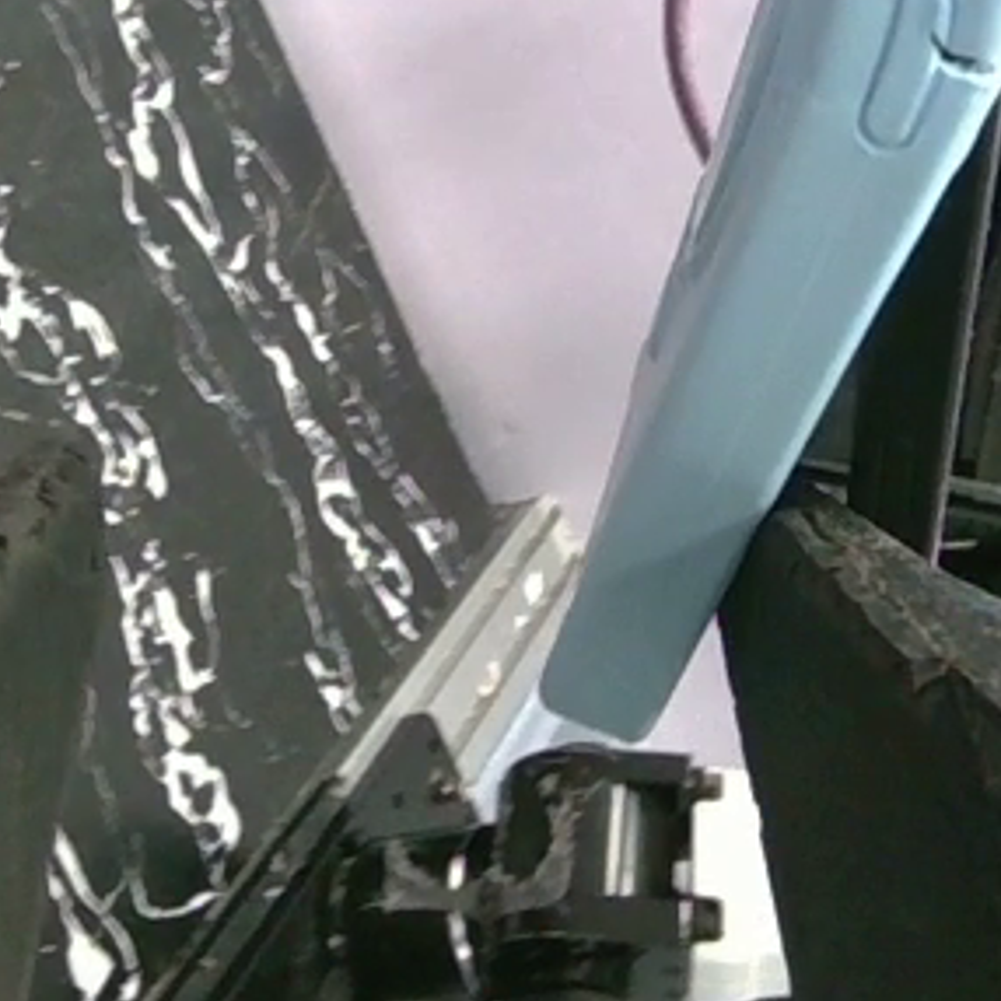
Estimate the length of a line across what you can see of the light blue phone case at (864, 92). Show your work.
Physical size ≈ 1.7 cm
Edge pixels: (748, 59), (980, 126)
Size in the image = √((980 - 748)² + (126 - 59)²) = 241 px
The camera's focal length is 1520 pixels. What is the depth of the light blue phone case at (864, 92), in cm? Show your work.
Depth = focal length × physical size / size in the image = 1520 × 1.7 / 241 = 10.7 cm
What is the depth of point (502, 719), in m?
0.717
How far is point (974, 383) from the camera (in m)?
0.176
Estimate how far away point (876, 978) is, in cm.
9.8
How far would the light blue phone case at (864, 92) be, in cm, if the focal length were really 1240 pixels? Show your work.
Depth = focal length × physical size / size in the image = 1240 × 1.7 / 241 = 8.7 cm
